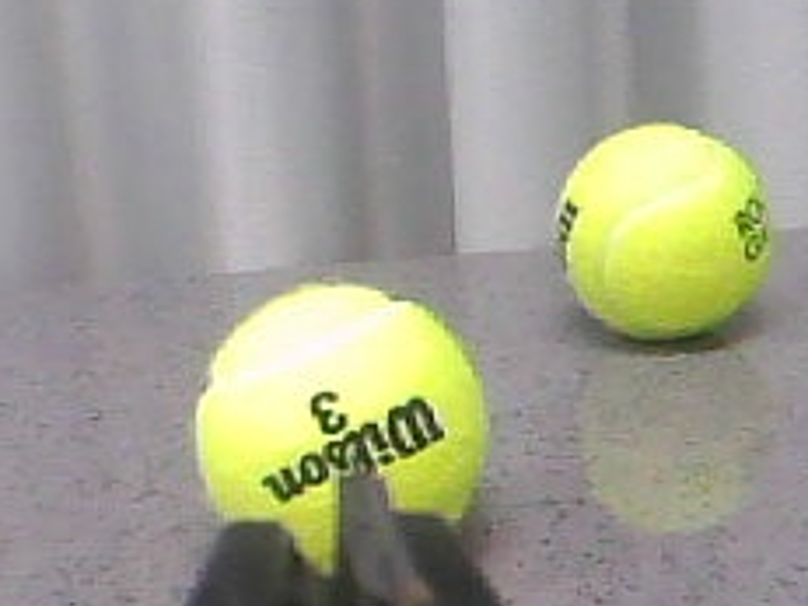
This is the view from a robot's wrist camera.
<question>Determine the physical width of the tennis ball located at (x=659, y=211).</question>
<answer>6.4 centimeters or so.</answer>
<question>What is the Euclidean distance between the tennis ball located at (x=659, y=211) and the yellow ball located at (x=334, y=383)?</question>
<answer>It's about 17.7 centimeters.</answer>
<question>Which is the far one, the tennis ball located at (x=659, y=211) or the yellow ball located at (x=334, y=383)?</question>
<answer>the tennis ball</answer>
